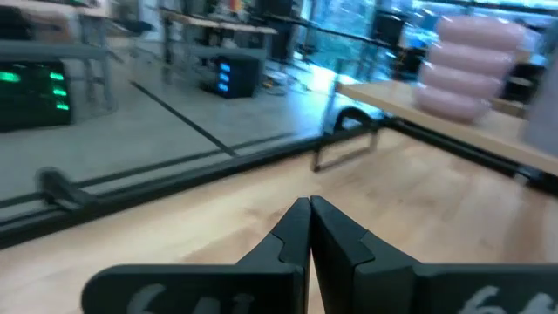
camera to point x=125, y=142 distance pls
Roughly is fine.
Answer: about 7 feet
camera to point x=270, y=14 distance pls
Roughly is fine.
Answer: about 12 feet
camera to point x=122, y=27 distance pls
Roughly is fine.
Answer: about 11 feet
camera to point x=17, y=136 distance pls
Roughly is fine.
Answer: about 6 feet
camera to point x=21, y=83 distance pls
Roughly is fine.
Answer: about 6 feet
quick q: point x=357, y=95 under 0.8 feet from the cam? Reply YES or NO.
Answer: NO
